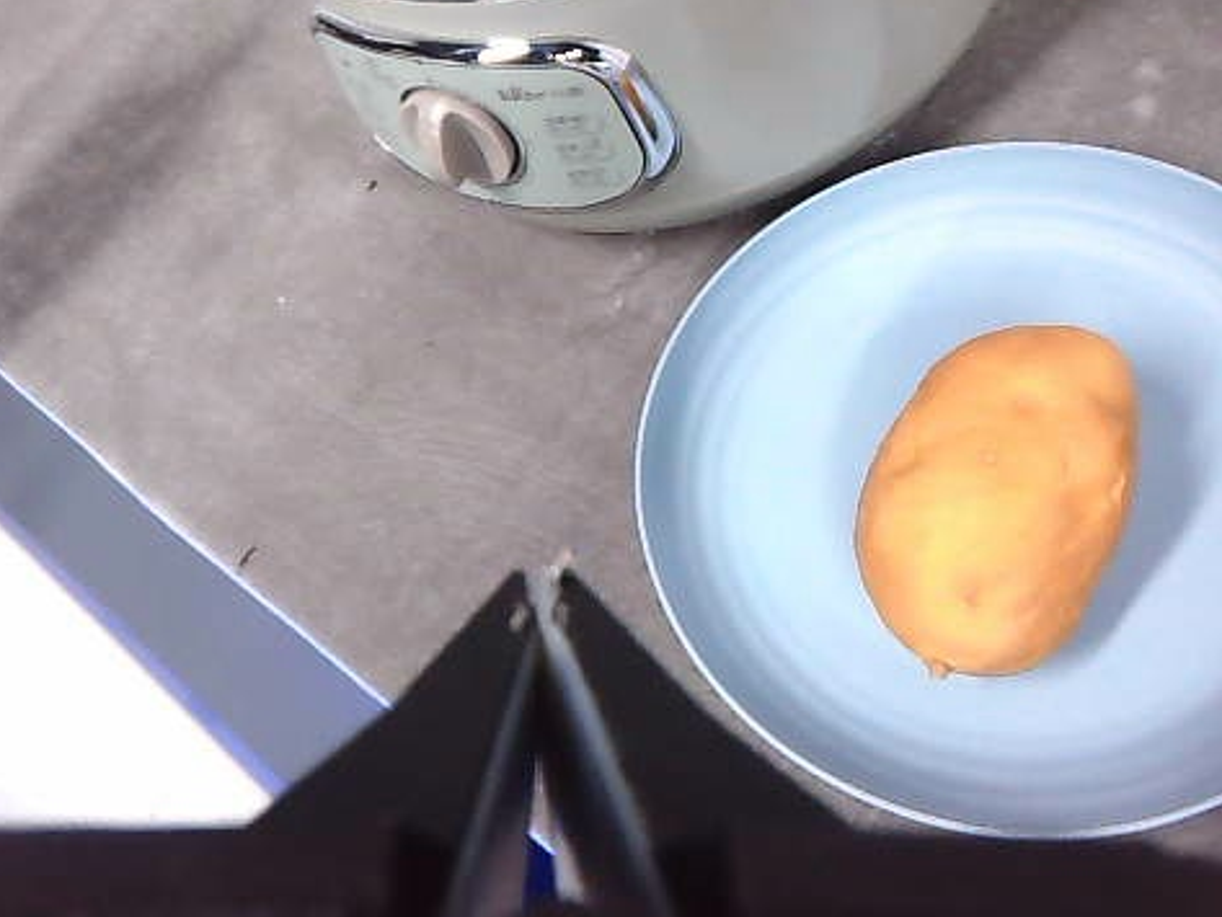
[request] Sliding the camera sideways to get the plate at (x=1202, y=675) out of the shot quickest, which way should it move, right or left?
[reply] Left.
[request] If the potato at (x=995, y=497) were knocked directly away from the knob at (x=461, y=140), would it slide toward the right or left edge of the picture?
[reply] Right.
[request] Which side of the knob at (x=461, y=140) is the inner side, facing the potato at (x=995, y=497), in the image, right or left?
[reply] Right.
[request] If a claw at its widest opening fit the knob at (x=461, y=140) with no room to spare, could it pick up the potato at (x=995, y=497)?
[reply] No.
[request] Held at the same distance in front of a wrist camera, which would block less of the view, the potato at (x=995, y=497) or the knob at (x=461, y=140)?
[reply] The knob.
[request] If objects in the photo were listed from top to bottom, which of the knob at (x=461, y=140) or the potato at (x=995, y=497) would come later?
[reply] The potato.
